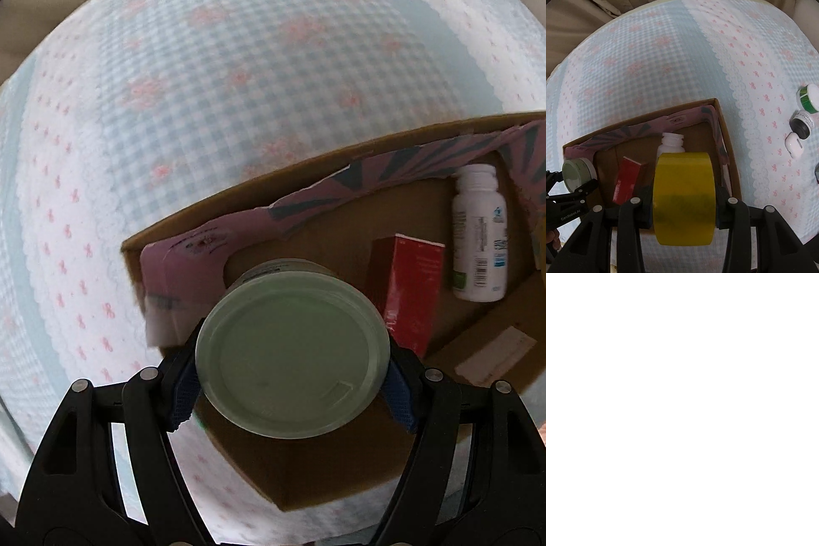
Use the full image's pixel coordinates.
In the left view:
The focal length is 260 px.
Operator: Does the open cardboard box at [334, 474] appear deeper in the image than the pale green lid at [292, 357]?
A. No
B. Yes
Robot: B
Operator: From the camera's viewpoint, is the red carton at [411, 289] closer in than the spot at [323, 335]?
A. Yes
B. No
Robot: B
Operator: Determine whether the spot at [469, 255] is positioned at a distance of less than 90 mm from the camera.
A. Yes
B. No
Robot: B
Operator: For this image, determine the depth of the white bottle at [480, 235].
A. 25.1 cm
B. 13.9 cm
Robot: B
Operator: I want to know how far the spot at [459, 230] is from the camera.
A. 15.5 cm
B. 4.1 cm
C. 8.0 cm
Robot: A
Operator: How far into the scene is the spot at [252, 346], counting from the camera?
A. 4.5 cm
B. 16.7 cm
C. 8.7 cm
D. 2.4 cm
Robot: C
